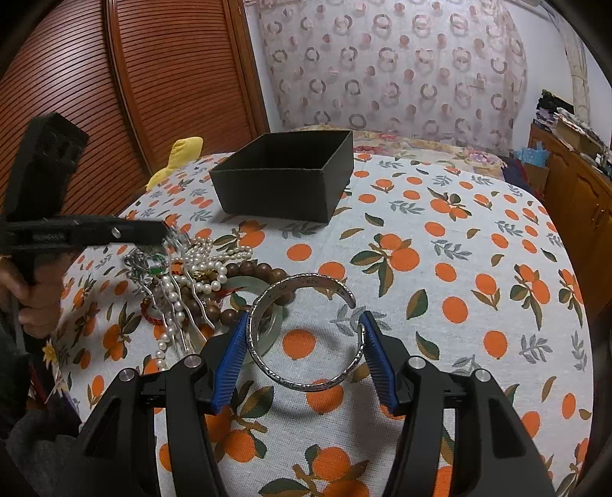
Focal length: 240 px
hey which is further back, the surface at <474, 375> or the surface at <474, 221>
the surface at <474, 221>
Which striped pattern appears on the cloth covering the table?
The tablecloth is not striped; it bears a printed pattern of round fruit and leaves.
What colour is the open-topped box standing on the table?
The open-topped box is black.
Which is nearer in depth, the spot located at <179, 156> or the surface at <377, 436>?
the surface at <377, 436>
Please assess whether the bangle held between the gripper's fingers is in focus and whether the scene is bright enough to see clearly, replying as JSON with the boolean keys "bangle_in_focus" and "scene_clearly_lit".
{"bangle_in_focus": true, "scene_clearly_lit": true}
